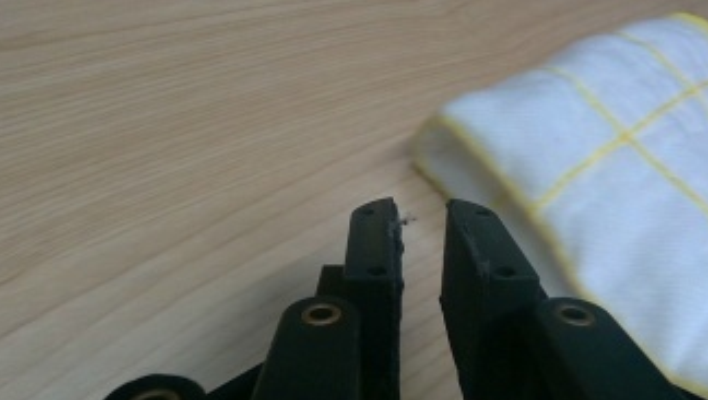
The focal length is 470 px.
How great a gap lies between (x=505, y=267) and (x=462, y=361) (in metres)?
0.019

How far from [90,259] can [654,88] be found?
179mm

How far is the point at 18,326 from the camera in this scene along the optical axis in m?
0.112

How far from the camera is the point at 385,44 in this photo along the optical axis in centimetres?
19.5

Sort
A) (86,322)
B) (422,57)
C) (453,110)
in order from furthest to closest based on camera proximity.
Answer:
(422,57)
(453,110)
(86,322)

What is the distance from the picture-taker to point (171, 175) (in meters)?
0.144

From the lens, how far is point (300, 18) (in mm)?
199

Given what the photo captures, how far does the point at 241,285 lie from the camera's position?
0.125 meters

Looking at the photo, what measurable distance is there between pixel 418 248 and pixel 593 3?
0.185 meters

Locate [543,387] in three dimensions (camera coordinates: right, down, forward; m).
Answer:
(0.027, 0.027, 0.066)

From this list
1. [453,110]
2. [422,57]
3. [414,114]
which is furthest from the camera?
[422,57]

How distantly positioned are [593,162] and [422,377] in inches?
2.99

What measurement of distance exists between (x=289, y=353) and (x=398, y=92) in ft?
0.437

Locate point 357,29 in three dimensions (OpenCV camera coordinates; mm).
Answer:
(2, -71, 200)

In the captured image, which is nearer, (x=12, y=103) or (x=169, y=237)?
(x=169, y=237)

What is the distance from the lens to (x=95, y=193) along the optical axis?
0.449 feet

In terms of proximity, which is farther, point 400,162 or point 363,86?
point 363,86

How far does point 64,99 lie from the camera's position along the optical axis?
0.157 metres

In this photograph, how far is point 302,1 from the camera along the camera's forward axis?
0.679 ft

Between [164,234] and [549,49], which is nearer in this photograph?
[164,234]

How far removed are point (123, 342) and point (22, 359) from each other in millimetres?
21

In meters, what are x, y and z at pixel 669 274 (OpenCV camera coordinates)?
(0.087, 0.020, 0.125)

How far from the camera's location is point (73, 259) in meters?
0.124
